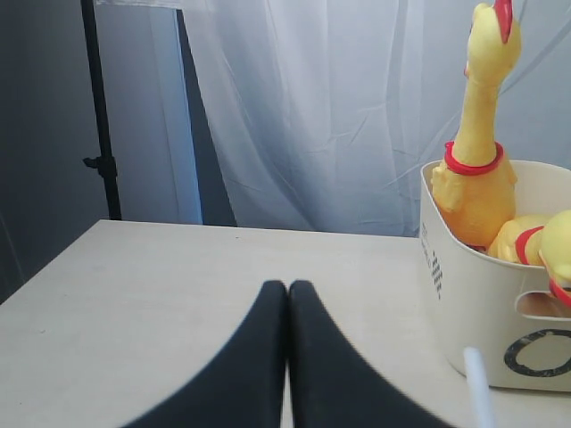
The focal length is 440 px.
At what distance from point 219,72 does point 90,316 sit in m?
0.510

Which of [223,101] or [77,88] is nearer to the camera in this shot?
[223,101]

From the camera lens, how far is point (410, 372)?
432 mm

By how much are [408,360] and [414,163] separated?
1.315ft

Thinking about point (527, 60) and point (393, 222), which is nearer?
point (527, 60)

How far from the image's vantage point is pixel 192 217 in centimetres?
115.4

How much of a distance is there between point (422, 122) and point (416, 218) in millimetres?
182

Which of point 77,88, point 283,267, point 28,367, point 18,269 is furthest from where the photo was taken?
point 18,269

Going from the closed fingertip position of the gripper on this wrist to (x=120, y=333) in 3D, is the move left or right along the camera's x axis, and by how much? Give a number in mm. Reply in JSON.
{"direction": "left", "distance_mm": 183}

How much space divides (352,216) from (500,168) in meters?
0.447

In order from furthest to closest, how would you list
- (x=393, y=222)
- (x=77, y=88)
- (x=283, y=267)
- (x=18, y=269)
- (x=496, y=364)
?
1. (x=18, y=269)
2. (x=77, y=88)
3. (x=393, y=222)
4. (x=283, y=267)
5. (x=496, y=364)

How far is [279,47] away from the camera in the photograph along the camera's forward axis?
747mm

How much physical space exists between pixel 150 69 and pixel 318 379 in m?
1.051

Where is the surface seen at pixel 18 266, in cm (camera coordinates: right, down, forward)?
(-83.4, 22.7, 139.1)

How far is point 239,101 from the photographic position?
0.870 meters

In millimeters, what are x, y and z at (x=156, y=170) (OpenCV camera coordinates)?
(-334, -60, 1152)

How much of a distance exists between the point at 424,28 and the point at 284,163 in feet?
1.194

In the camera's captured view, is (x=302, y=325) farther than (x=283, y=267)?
No

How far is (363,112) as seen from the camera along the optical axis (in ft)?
2.462

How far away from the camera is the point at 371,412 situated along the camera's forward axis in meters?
0.062

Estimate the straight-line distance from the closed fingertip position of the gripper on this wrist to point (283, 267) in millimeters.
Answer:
486

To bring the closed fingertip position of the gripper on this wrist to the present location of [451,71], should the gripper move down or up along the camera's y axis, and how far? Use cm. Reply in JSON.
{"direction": "up", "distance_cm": 22.1}

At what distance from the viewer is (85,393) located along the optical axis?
0.418 metres

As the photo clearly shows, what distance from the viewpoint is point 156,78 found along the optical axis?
102.7 cm

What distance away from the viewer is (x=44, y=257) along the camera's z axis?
1358mm

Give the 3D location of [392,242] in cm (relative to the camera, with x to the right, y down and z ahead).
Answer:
(16.1, 7.2, 65.5)

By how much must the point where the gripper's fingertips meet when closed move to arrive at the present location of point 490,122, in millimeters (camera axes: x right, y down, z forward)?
(182, -95, 274)
